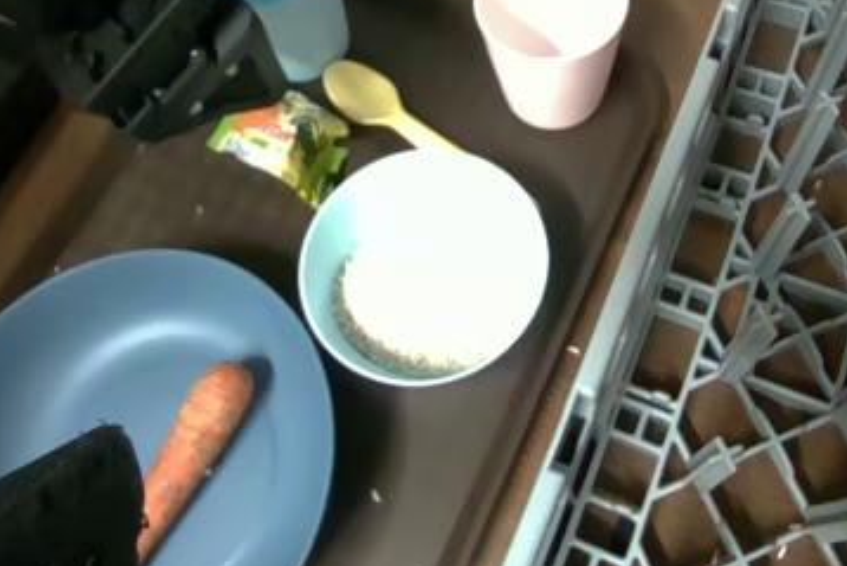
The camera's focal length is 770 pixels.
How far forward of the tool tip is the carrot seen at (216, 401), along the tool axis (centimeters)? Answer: Roughly 22.2 cm.
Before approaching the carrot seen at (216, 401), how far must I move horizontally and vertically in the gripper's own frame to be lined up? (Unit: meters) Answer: Go 0.138 m left and 0.166 m down.
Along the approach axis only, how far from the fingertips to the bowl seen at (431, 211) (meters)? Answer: 0.298 m from the fingertips.
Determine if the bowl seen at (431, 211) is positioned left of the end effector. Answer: yes
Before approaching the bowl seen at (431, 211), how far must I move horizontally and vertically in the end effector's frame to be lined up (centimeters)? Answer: Shift 3.9 cm left and 10.1 cm down.
